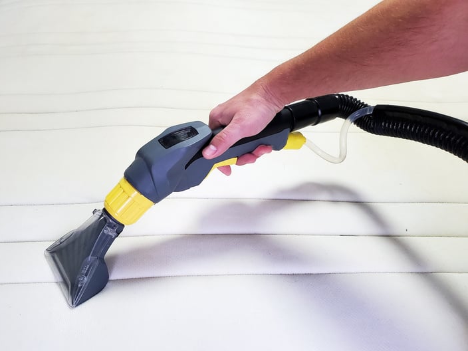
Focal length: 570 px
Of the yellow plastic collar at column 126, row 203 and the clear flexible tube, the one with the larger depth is the clear flexible tube.
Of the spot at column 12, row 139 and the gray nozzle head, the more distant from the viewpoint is the spot at column 12, row 139.
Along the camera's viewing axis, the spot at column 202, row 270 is 833 mm out.
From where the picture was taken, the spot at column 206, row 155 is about 805 mm away.
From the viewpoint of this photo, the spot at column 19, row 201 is 924 mm away.
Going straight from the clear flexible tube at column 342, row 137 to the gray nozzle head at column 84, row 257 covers 488 mm.
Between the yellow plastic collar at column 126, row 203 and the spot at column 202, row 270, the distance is 154 mm.
